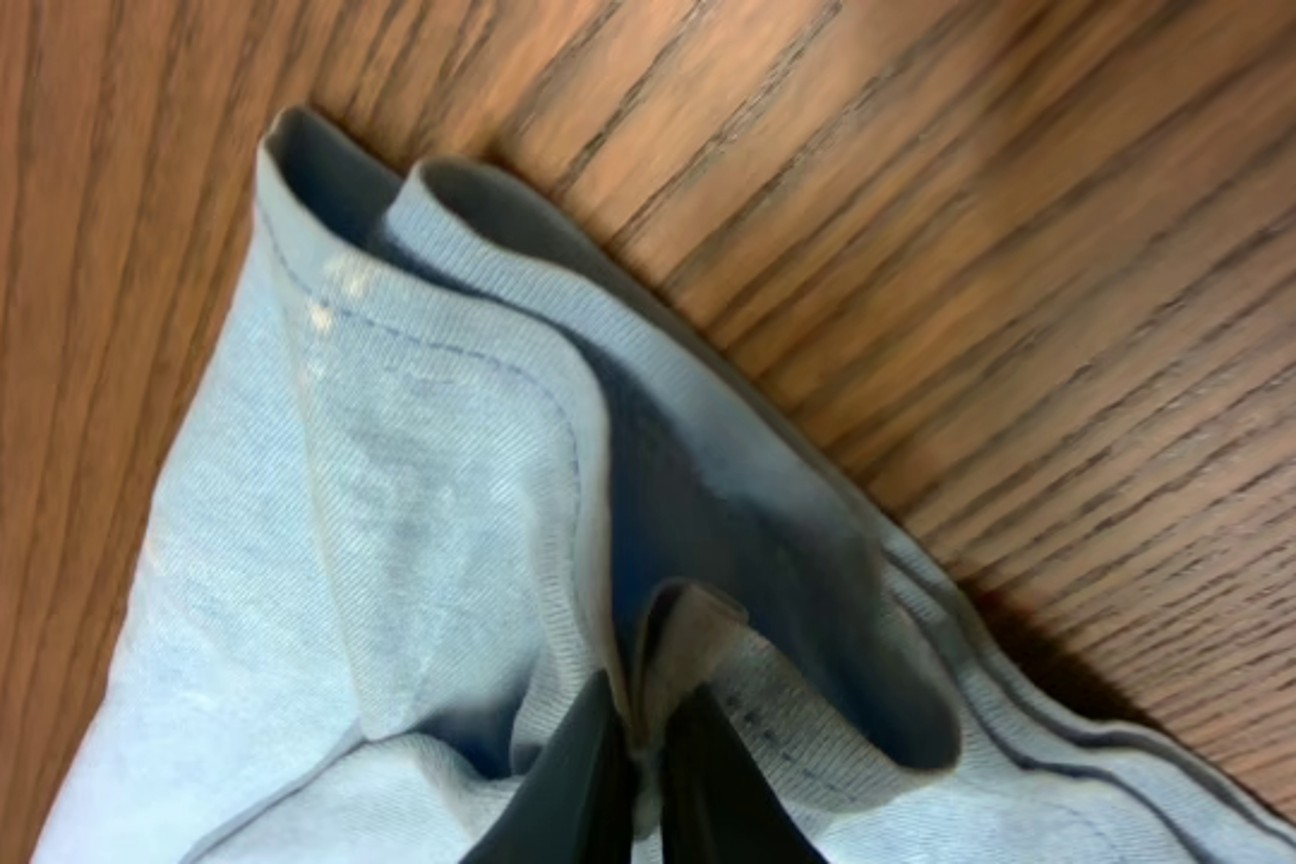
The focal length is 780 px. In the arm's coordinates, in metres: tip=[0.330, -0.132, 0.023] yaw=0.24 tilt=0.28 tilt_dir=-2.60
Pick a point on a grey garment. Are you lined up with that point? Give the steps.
Grey garment: pixel (476, 440)
Where the gripper would land: (665, 649)
Gap right in the picture: about -0.031 m
Gap up in the picture: about 0.021 m
Picture right, in the arm's axes = (cos(yaw), sin(yaw)) = (cos(0.24), sin(0.24)) = (0.971, 0.238)
Picture up, in the arm's axes = (-sin(yaw), cos(yaw)) = (-0.238, 0.971)
Move = gap right * picture right + gap up * picture up = -0.031 * (0.971, 0.238) + 0.021 * (-0.238, 0.971) = (-0.035, 0.013) m
Goal = tip + move = (0.330, -0.132) + (-0.035, 0.013) = (0.295, -0.119) m
Length of the move = sqrt((-0.035)^2 + 0.013^2) = 0.037 m
Lined up (within 0.02 m)? 0.037 >= 0.02, so no
